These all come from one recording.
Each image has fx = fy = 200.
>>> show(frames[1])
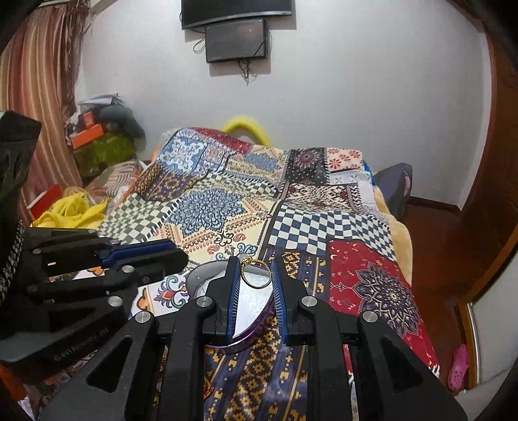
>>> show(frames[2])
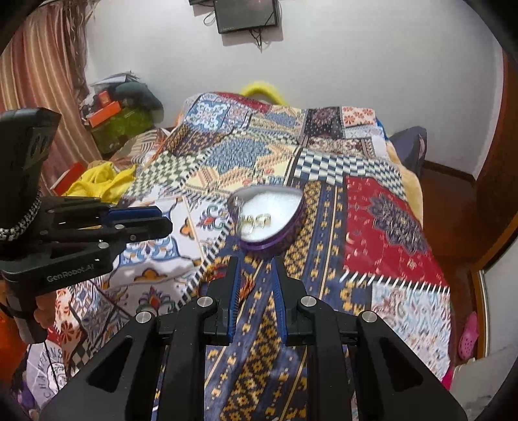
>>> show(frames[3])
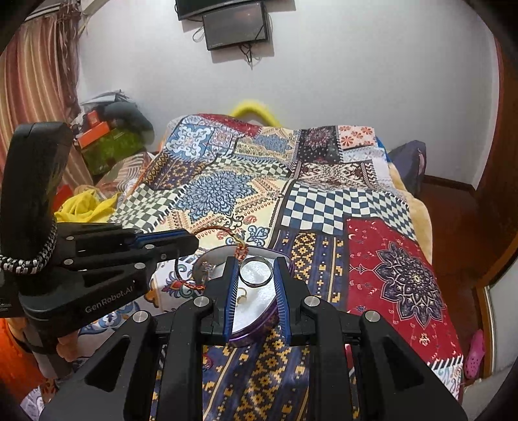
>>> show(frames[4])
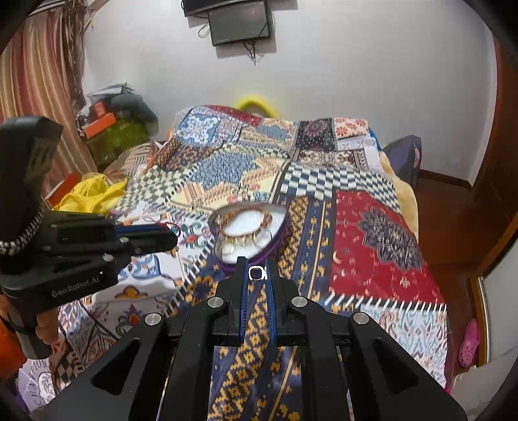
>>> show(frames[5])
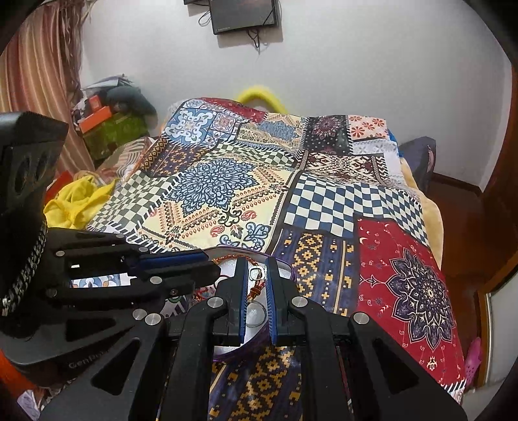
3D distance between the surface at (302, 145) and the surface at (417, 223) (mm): 376
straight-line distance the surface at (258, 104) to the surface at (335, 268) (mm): 1271
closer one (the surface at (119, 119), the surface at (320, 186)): surface at (320, 186)
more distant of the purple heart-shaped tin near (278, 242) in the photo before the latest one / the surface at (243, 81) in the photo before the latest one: surface at (243, 81) in the photo before the latest one
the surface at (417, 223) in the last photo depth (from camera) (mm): 245
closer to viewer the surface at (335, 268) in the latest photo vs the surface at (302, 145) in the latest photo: surface at (335, 268) in the latest photo
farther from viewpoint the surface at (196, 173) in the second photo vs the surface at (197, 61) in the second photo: surface at (197, 61) in the second photo
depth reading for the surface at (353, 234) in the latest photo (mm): 207
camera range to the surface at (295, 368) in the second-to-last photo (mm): 124
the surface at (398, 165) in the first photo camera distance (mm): 1060
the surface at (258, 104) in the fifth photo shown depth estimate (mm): 1179
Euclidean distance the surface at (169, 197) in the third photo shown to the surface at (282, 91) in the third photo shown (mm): 1138
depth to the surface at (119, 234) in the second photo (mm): 122
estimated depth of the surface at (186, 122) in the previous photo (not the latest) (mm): 612
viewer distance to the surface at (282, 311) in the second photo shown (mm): 75
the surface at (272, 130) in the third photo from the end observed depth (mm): 678
